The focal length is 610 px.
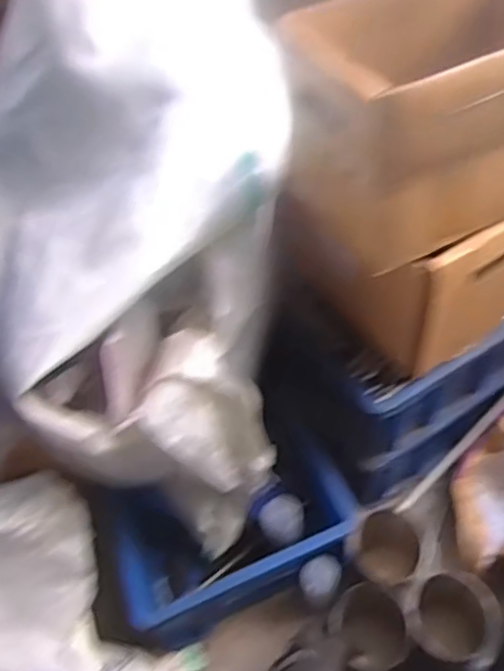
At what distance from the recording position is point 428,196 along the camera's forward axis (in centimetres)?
53.6

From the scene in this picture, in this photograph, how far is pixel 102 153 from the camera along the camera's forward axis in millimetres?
684

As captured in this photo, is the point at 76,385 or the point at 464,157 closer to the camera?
the point at 464,157

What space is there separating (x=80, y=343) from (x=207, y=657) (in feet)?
1.678

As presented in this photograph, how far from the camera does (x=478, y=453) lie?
0.930 metres

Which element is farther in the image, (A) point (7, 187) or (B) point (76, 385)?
(A) point (7, 187)

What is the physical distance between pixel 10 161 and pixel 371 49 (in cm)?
45.2

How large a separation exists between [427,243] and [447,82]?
0.178 metres

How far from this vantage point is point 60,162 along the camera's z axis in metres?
0.718

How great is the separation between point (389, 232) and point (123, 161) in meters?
0.309

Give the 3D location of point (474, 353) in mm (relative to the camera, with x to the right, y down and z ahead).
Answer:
(287, 22, 777)

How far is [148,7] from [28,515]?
65.4cm

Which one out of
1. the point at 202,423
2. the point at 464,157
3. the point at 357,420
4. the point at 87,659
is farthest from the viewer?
the point at 357,420

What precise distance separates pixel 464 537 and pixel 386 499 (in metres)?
0.140

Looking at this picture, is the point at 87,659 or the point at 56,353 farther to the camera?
the point at 87,659

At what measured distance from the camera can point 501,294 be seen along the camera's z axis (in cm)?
74.1

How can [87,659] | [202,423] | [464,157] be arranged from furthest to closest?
1. [87,659]
2. [202,423]
3. [464,157]

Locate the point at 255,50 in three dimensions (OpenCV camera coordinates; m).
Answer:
(0.005, -0.389, 0.793)

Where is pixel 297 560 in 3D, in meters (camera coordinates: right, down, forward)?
(0.060, 0.284, 0.812)

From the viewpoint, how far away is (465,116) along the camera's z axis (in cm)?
48.1

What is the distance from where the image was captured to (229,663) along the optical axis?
0.857 meters

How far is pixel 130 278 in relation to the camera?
1.986 feet

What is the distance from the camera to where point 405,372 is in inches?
29.39
